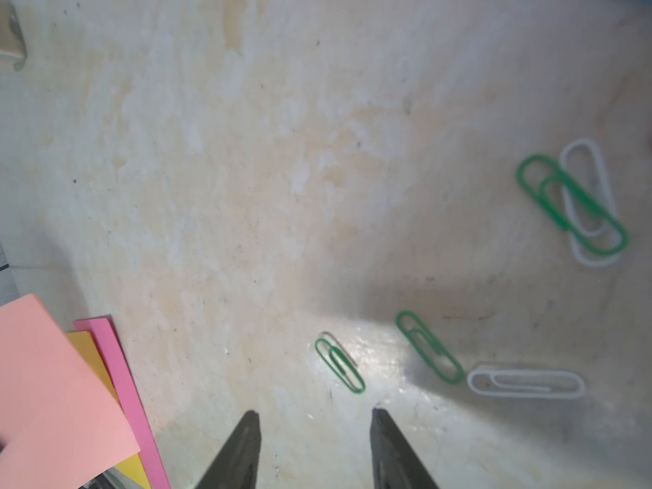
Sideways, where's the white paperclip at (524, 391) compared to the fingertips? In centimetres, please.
right 6.0cm

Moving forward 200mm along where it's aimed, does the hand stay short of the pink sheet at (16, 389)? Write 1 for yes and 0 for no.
0

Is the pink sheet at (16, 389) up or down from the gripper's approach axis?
down

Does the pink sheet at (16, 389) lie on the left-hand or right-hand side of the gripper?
left

